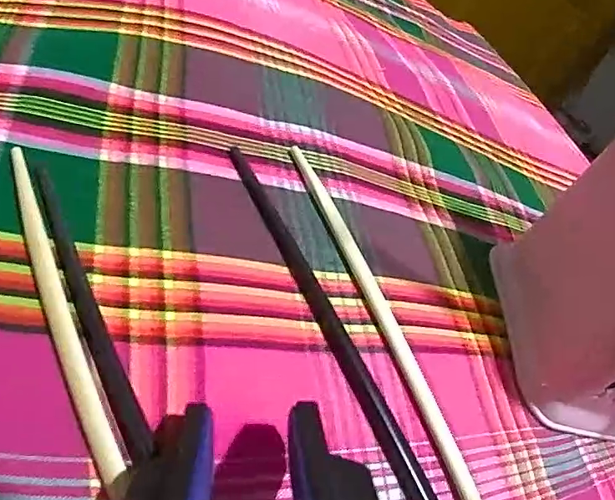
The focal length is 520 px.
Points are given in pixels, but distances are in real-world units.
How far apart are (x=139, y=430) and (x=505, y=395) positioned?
0.470 ft

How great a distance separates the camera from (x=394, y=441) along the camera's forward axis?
14.7 centimetres

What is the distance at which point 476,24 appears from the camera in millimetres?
1489

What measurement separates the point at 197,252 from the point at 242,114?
0.079 metres

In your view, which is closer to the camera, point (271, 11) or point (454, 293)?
point (454, 293)

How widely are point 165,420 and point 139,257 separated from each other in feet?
0.166

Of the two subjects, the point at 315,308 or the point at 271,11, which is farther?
the point at 271,11

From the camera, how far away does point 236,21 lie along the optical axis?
25.3cm

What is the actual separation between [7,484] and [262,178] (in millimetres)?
137

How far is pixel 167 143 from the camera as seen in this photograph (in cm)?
17.8

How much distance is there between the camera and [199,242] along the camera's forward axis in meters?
0.158

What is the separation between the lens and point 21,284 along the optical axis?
12.0 cm

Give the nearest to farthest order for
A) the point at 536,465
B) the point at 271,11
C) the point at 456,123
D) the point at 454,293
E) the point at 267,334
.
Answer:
the point at 267,334, the point at 536,465, the point at 454,293, the point at 271,11, the point at 456,123

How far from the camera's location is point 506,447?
0.171 metres

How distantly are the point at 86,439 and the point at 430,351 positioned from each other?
0.396 ft

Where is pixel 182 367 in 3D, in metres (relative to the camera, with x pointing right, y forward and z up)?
(-0.033, 0.130, -0.031)

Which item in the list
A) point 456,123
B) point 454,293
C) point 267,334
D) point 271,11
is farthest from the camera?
point 456,123

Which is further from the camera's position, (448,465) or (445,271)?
(445,271)

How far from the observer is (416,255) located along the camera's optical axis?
21.1 cm

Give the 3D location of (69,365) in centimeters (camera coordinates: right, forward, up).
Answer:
(-5.8, 11.4, -2.8)

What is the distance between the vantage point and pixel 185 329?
0.137 m

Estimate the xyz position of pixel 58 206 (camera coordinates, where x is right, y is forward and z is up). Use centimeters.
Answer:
(-7.3, 14.0, 1.4)

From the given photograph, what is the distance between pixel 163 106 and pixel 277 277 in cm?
8.3
